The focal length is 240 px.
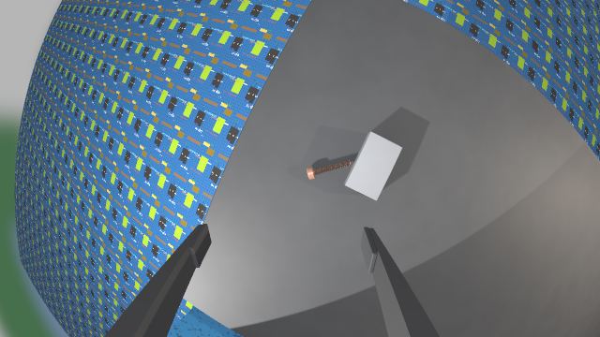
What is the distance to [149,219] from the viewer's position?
55.86 inches

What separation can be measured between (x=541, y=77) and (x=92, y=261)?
3901 millimetres

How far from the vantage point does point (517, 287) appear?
259mm

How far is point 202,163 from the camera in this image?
1322 millimetres

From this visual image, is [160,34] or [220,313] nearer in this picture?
[220,313]

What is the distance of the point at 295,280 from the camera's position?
0.319 m

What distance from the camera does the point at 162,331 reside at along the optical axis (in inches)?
2.68

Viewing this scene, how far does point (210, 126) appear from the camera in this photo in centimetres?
130.2

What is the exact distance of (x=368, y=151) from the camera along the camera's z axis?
0.865ft

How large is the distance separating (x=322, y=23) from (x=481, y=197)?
328 millimetres

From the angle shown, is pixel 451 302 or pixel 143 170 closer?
pixel 451 302

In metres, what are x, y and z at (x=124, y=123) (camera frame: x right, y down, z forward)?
(-1.275, -0.330, 1.427)

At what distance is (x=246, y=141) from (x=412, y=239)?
0.258 metres

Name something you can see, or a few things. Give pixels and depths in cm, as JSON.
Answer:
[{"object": "block", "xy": [373, 166], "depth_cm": 26.3}, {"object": "bolt", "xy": [325, 168], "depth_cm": 29.5}]

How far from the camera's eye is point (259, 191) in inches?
12.65

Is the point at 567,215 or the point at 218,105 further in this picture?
the point at 218,105

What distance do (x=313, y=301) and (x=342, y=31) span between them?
0.383 m

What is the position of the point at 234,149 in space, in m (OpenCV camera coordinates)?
(-0.089, -0.026, 0.324)
